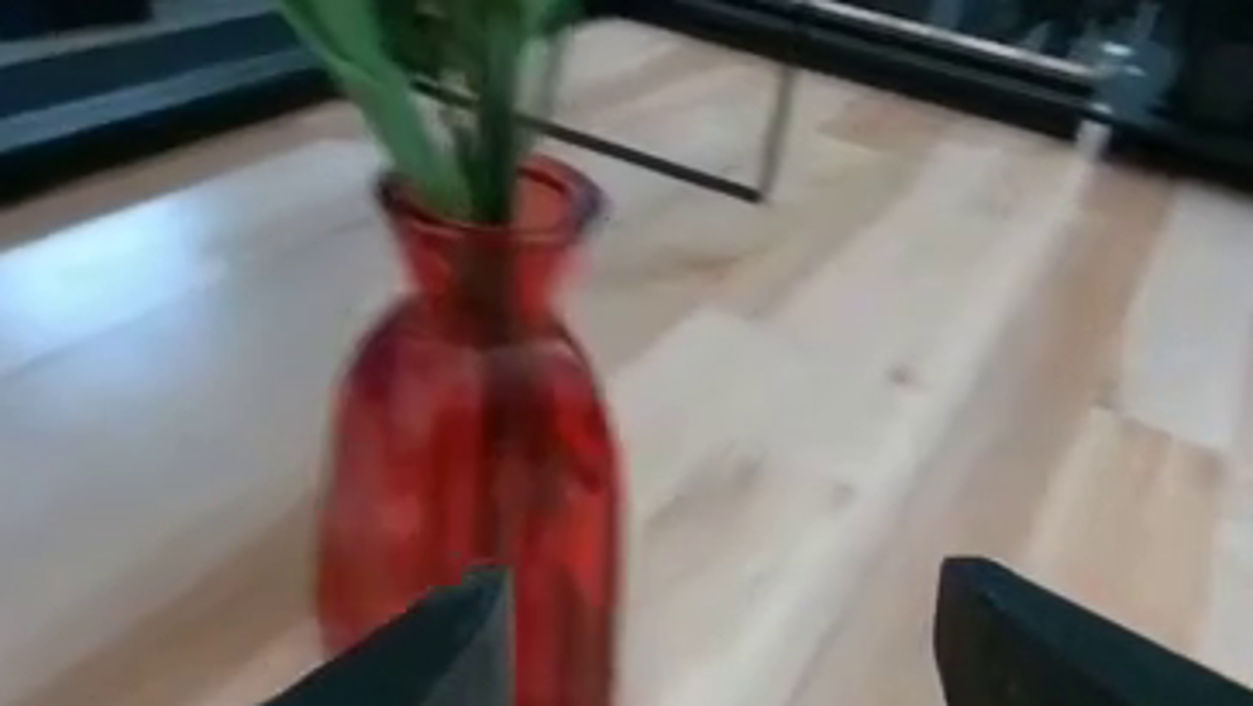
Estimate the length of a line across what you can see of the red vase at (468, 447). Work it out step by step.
Physical span ≈ 5.1 cm
Edge pixels: (331, 442), (616, 454)
Apparent span = √((616 − 331)² + (454 − 442)²) = 285 px
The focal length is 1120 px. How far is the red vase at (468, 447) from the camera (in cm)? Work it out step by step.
Depth = focal length × physical span / apparent span = 1120 × 5.1 / 285 = 20.0 cm
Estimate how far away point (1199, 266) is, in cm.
48.8
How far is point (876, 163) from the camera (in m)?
0.548
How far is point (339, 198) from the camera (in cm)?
43.4
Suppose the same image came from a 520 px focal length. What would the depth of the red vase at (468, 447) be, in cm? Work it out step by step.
Depth = focal length × physical span / apparent span = 520 × 5.1 / 285 = 9.3 cm
